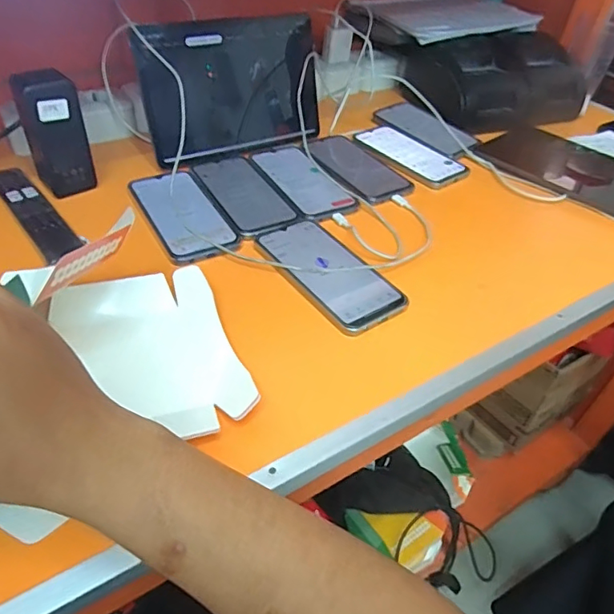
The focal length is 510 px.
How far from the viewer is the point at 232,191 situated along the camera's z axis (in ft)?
2.053

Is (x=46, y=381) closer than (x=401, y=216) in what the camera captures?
Yes

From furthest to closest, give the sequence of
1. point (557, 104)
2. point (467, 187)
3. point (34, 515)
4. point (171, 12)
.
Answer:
point (557, 104) > point (171, 12) > point (467, 187) > point (34, 515)

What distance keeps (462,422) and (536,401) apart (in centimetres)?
21.7

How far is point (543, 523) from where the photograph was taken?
1175mm

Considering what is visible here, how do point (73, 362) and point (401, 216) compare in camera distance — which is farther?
point (401, 216)

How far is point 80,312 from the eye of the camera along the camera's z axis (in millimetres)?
425

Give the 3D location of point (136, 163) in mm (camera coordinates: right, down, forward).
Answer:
(-232, -196, 698)

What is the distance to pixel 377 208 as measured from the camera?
2.082 feet

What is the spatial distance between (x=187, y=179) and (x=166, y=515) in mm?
484

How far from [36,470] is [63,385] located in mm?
37

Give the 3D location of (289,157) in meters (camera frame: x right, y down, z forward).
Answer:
(-0.024, -0.207, 0.708)

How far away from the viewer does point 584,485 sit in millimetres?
1254

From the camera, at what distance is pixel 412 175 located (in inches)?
27.51

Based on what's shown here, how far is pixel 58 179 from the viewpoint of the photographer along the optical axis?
589 millimetres

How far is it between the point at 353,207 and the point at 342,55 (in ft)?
1.393

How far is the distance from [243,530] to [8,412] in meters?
0.116

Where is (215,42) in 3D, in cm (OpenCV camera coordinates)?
(-11.9, -34.1, 66.2)

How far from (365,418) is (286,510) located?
0.153 m

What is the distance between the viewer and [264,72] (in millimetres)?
713

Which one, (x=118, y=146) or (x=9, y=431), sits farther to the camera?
(x=118, y=146)

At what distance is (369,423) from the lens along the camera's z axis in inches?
15.77

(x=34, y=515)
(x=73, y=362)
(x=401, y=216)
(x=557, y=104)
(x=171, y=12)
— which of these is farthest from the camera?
(x=557, y=104)
